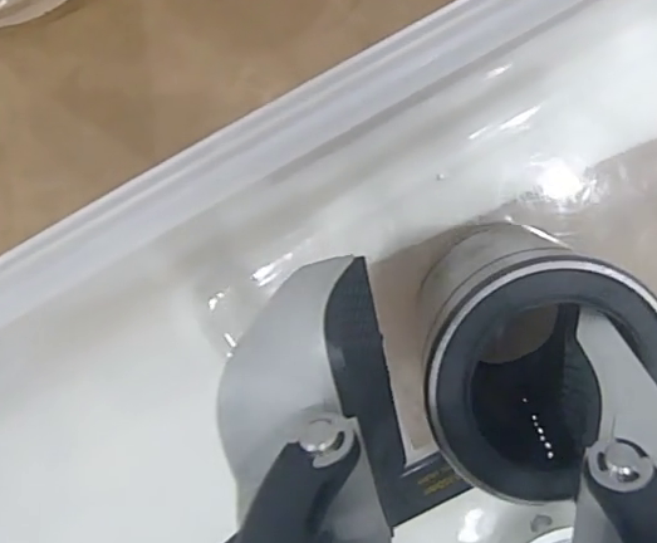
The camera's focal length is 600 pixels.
<question>What depth does the camera see point (21, 236) at?
A: 4.5 inches
B: 2.7 inches
C: 7.4 inches</question>
<answer>C</answer>
<question>Depth to point (319, 519), please.
A: 13.5 inches
B: 6.8 inches
C: 3.4 inches
D: 1.7 inches</question>
<answer>C</answer>
<question>what depth is point (155, 57) at
A: 7.0 inches
B: 3.9 inches</question>
<answer>A</answer>
<question>For this image, determine the depth of point (185, 298).
A: 7.4 inches
B: 12.2 inches</question>
<answer>A</answer>
<question>What is the depth value of point (113, 439)?
A: 4.1 inches
B: 7.8 inches</question>
<answer>B</answer>
<question>Point (21, 236) is how far from point (319, 519)?
A: 5.5 inches
B: 2.9 inches
C: 1.5 inches</question>
<answer>A</answer>
<question>Where along the depth axis is point (167, 10), counting from the camera?
A: 6.9 inches
B: 4.7 inches</question>
<answer>A</answer>
<question>What's the straight distance from point (165, 361) over to point (155, 57)?
A: 3.3 inches
B: 1.9 inches</question>
<answer>A</answer>
